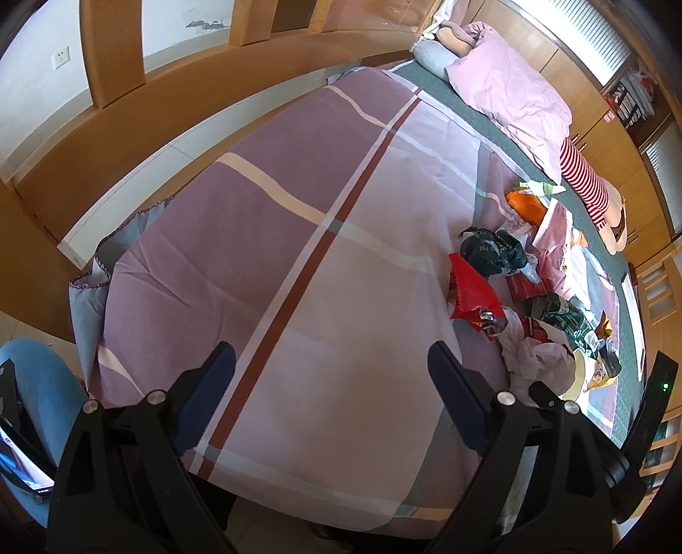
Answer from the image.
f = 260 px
### Which is closer to where the photo was taken from, the white bag at (x=537, y=354) or the pink pillow at (x=512, y=85)?
white bag

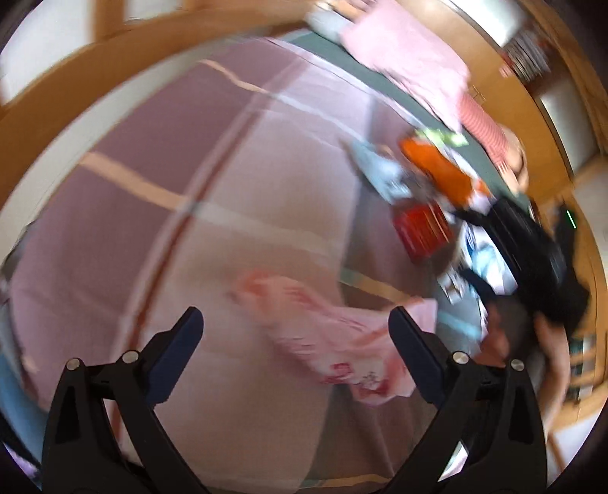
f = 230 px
### Which is closer to where the photo was taken from, the surface at (x=465, y=308) or the crumpled pink plastic bag at (x=334, y=334)?
crumpled pink plastic bag at (x=334, y=334)

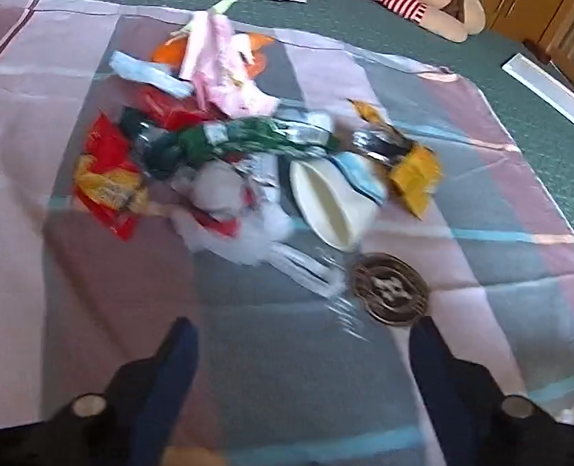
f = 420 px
### Which is closer to where the photo was taken from, the red snack wrapper at (x=107, y=182) or the round dark logo at (x=388, y=290)?
red snack wrapper

